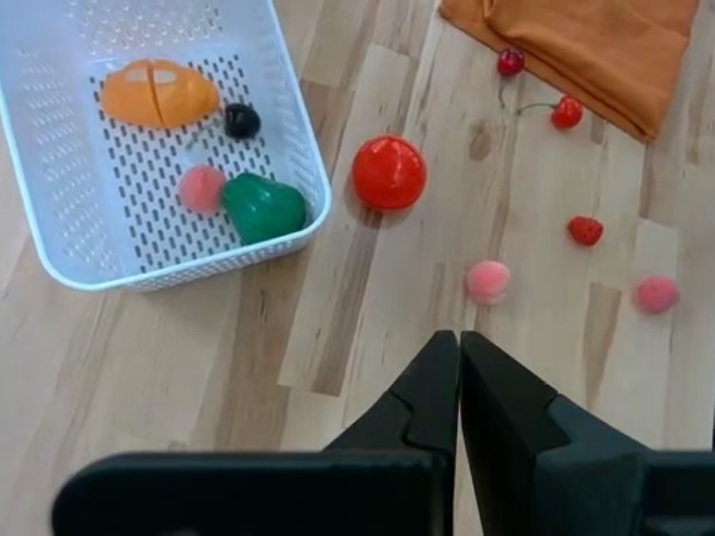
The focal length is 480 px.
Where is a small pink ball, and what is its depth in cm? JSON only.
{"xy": [489, 274], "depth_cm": 36.0}
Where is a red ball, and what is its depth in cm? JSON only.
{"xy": [391, 171], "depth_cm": 34.0}
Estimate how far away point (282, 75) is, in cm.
30.3
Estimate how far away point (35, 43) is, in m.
0.292
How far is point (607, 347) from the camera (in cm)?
40.0
